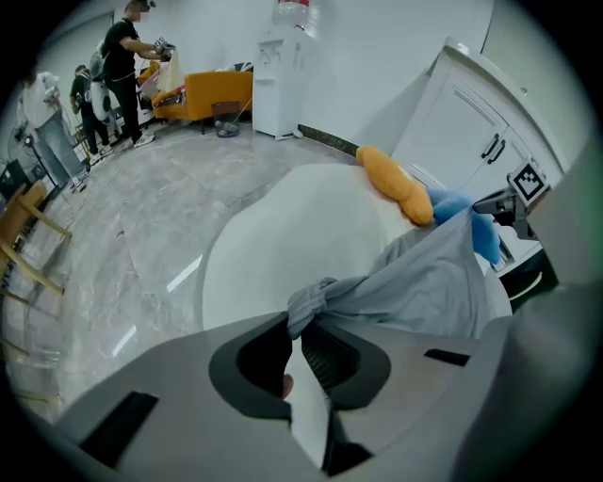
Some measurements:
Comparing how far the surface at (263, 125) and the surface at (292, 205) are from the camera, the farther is the surface at (263, 125).
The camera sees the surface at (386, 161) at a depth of 0.288 metres.
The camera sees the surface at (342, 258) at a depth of 0.176 metres.
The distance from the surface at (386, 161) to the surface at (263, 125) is 1.107 metres.
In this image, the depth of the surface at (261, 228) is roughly 0.185 metres.
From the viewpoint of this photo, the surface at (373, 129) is 0.763 metres away.
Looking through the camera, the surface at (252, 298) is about 0.143 metres away.
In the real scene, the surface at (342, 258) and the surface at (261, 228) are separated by 0.113 metres, point to point.
